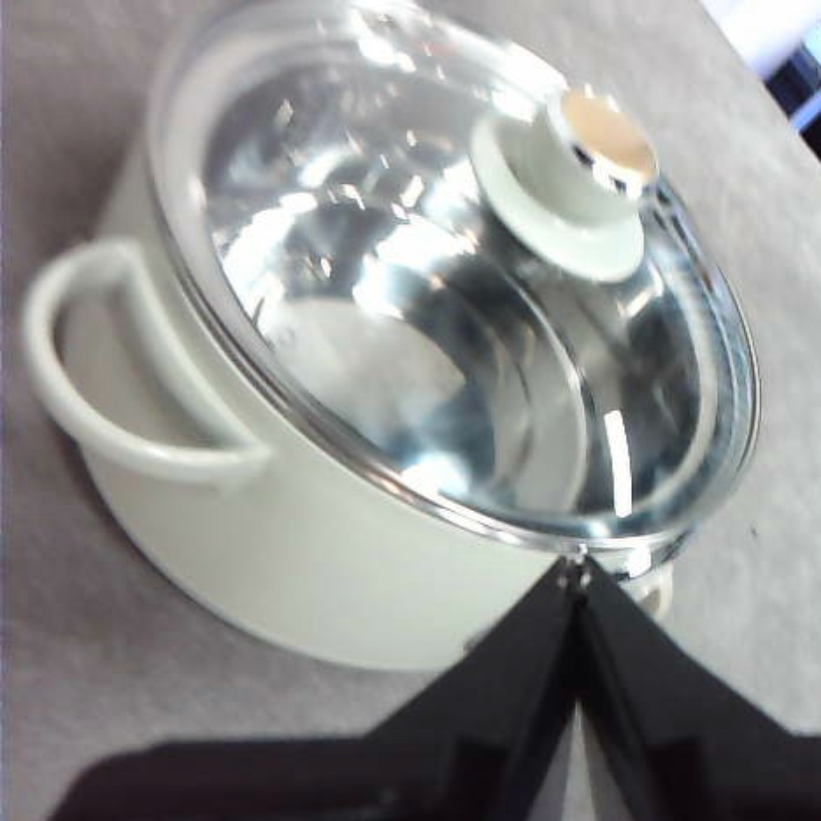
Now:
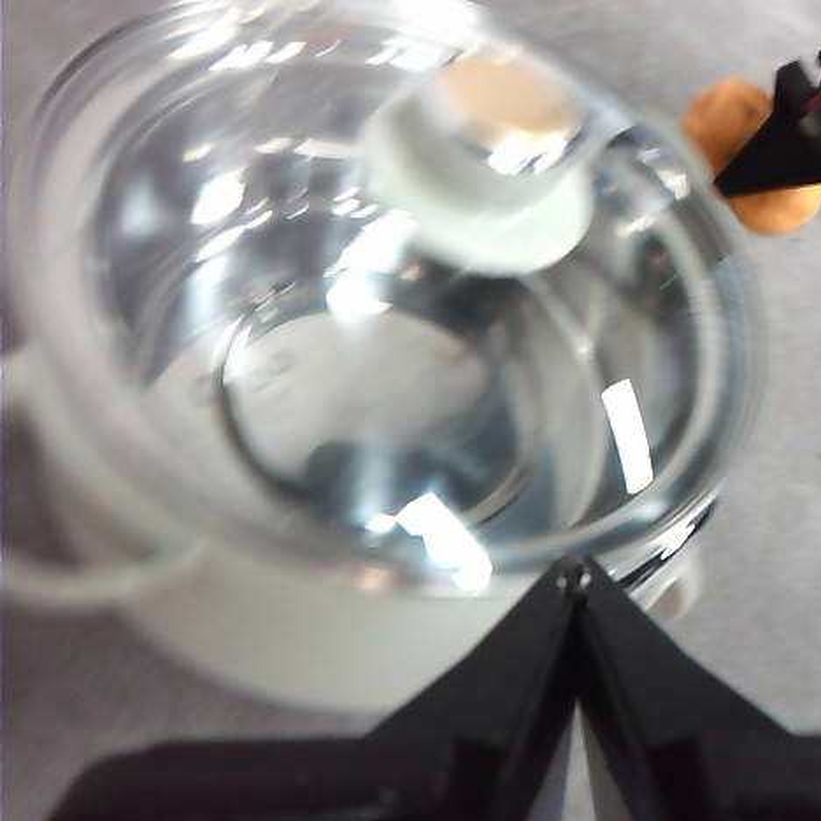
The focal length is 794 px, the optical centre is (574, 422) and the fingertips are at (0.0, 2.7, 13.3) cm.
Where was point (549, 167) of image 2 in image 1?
[634, 197]
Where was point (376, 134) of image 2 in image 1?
[481, 138]
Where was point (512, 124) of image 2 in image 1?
[602, 153]
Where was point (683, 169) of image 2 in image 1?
[698, 242]
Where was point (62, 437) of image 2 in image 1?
[148, 314]
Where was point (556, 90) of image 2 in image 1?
[643, 135]
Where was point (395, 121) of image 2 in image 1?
[497, 133]
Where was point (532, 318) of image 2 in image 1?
[532, 345]
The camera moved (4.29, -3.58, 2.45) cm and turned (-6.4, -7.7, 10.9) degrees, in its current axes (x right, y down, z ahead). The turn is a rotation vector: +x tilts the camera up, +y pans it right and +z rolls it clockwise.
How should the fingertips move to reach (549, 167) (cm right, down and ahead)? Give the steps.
In image 1: (634, 197)
Lens distortion: small
Corrected for the turn = (634, 197) rotated by (6.4, 7.7, -10.9) degrees = (692, 75)
Shift in x = 692 - 549 = 143 px
Pixels from centre = 692 - 574 = 118 px
Depth = (focal length * move right - pixels from centre * move ahead) / shift = (794 * 4.29 - 118 * 2.45) / 143 = (3406.26 - 289.1) / 143 = 3117.16 / 143 = 21.8 cm
Right of the camera = (x - centre x) * depth / focal length = (549 - 574) * 21.8 / 794 = -0.7 cm
Down from the camera = (y - centre y) * depth / focal length = (167 - 422) * 21.8 / 794 = -7.0 cm
Offset = (right, down, depth) - fingertips = (-0.7, -7.0, 21.8) - (0.0, 2.7, 13.3) = (-0.7, -9.7, 8.5) cm
Would closing now pinch that exact spot? no
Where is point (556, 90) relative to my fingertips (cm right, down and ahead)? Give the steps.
In image 1: (643, 135)
Lens distortion: small
Corrected for the turn = (643, 135) rotated by (6.4, 7.7, -10.9) degrees = (689, 5)
Shift in x = 689 - 556 = 133 px
Pixels from centre = 689 - 574 = 115 px
Depth = (focal length * move right - pixels from centre * move ahead) / shift = (794 * 4.29 - 115 * 2.45) / 133 = (3406.26 - 281.75) / 133 = 3124.51 / 133 = 23.5 cm
Right of the camera = (x - centre x) * depth / focal length = (556 - 574) * 23.5 / 794 = -0.5 cm
Down from the camera = (y - centre y) * depth / focal length = (90 - 422) * 23.5 / 794 = -9.8 cm
Offset = (right, down, depth) - fingertips = (-0.5, -9.8, 23.5) - (0.0, 2.7, 13.3) = (-0.5, -12.5, 10.2) cm
Would closing now pinch that exact spot? no
